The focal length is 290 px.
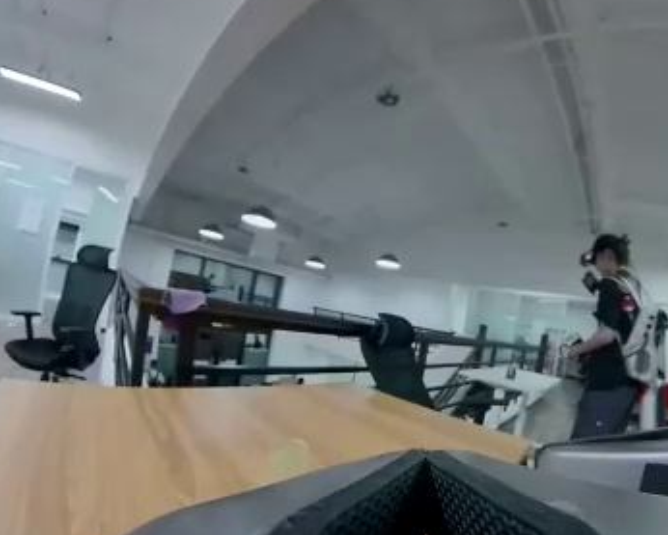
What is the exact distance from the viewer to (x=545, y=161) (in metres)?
3.058

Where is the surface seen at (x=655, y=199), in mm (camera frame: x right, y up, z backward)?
(4300, 1170, -2483)

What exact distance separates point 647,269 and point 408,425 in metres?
5.524

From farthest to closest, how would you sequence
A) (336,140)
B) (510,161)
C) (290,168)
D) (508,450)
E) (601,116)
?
(290,168) → (336,140) → (510,161) → (601,116) → (508,450)

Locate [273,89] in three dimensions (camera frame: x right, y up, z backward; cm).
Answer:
(-78.6, 207.5, -333.0)

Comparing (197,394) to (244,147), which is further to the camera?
(244,147)

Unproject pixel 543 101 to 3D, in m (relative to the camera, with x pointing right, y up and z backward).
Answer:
(1.986, 1.804, -2.306)

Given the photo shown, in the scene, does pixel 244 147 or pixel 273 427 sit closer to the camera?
pixel 273 427

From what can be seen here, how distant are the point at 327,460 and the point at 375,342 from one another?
79.7 centimetres

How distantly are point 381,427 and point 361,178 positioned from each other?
14.713 feet

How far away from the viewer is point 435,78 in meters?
2.611

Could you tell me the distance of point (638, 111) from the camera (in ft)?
5.551

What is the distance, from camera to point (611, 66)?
1521 millimetres

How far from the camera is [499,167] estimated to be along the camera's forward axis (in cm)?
350.7

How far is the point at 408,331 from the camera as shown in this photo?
146.7 centimetres

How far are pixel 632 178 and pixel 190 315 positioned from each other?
463.7 centimetres

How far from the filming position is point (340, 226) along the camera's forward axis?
6.266m

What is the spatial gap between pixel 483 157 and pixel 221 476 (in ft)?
13.620

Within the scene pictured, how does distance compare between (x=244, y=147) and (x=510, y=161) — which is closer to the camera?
(x=510, y=161)

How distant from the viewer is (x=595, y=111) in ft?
6.541

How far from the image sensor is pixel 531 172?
11.015 feet

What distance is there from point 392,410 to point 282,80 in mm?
3527

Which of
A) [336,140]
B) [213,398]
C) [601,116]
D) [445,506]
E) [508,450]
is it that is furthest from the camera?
[336,140]
